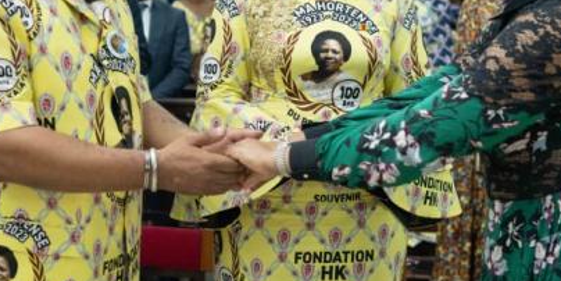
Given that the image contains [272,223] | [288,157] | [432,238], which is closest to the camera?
[288,157]

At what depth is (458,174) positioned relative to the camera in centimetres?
433

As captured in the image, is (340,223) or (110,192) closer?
(110,192)

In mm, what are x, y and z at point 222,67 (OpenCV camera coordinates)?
(-129, -164, 2116)

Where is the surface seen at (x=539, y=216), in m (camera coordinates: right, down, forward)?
(0.42, 0.12, 1.52)

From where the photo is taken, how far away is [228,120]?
2082mm

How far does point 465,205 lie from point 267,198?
7.77ft

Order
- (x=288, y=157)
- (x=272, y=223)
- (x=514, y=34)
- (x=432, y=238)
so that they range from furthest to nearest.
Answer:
(x=432, y=238)
(x=272, y=223)
(x=288, y=157)
(x=514, y=34)

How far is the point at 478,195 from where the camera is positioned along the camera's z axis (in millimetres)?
4292

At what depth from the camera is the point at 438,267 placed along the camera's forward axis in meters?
4.40

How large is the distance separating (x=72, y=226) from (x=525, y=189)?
77cm

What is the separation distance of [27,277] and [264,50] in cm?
77

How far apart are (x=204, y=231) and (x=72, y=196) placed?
4.00 feet

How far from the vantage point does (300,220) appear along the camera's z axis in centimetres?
209

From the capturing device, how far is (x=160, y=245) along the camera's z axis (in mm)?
2896

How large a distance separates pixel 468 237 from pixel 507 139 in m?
2.89

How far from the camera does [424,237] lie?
186 inches

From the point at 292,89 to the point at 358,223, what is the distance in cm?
34

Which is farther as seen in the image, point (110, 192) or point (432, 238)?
point (432, 238)

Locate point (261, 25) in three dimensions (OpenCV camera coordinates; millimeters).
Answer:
(-42, -256, 2102)

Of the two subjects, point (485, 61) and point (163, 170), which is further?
point (163, 170)

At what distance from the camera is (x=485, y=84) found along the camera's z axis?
1434 mm

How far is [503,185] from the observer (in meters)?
1.56
